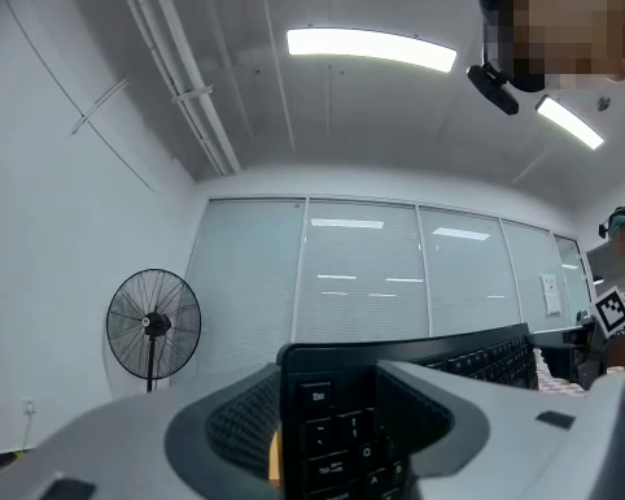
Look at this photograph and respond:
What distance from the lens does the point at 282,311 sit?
55.90 inches

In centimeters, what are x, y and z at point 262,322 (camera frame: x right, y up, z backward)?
(-38.2, -53.9, -139.1)

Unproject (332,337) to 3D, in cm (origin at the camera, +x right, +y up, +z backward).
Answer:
(14.2, -63.2, -132.7)

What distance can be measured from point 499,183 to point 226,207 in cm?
325.2

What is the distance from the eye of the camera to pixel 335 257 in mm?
1568

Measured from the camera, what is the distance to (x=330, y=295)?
145.0cm

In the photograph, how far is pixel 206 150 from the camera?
1646 mm

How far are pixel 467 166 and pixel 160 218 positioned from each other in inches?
129.35

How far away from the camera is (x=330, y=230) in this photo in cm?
166.6

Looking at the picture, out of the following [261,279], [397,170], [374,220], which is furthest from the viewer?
[397,170]

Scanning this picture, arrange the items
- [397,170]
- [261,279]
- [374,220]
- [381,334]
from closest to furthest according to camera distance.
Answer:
[381,334]
[261,279]
[374,220]
[397,170]

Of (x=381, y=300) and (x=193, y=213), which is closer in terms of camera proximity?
(x=381, y=300)

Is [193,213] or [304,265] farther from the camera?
[193,213]

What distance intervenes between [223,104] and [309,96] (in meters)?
0.895

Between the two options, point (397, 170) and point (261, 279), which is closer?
point (261, 279)

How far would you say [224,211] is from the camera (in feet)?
5.894

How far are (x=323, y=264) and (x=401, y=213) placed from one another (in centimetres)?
87.7

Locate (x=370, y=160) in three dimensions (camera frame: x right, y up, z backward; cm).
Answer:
(59.5, 96.2, -195.9)

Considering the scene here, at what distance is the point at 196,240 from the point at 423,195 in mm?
2209

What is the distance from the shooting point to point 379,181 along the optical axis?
1847 mm

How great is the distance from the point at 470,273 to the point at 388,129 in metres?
1.847

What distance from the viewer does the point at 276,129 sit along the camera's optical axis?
2186 millimetres

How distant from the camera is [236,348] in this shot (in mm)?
1318
